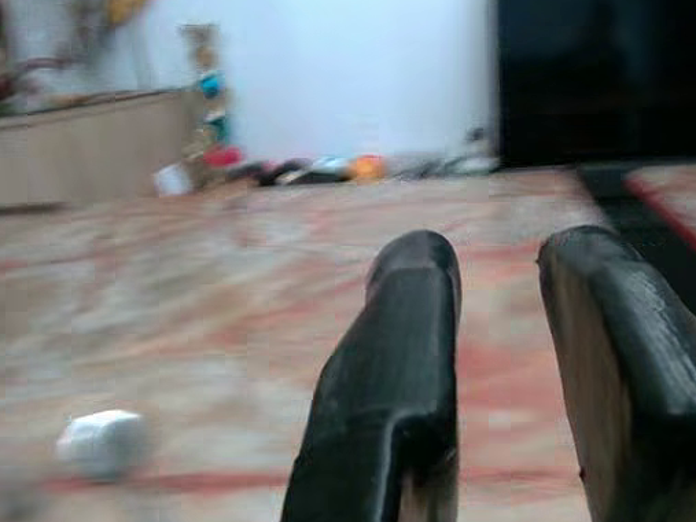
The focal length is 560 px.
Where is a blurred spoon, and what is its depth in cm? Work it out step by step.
Location: (106, 443)
Edges: (104, 411), (104, 481)
Span in the image = 481 - 411 = 70 px
Actual span ≈ 3.6 cm
Distance from the camera = focal length * actual span / span in the image = 560 * 3.6 / 70 = 28.8 cm
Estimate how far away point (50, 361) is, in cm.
42.2
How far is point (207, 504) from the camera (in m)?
0.27
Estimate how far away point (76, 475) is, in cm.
29.1
